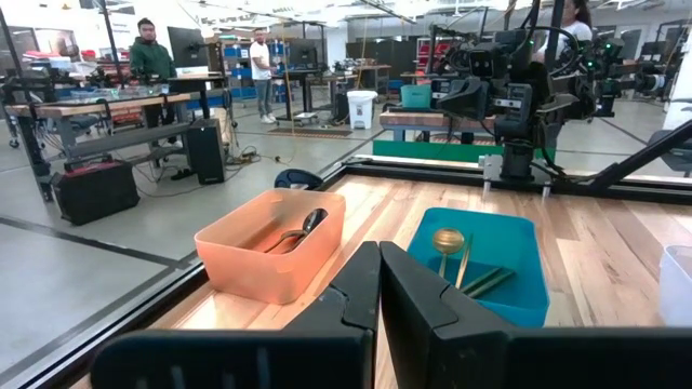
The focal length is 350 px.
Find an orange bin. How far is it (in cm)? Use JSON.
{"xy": [267, 277], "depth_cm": 37.5}
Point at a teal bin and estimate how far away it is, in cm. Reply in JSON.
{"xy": [505, 244], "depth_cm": 43.3}
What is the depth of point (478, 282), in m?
0.405
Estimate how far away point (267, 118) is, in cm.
581.2
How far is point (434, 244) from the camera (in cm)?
44.8
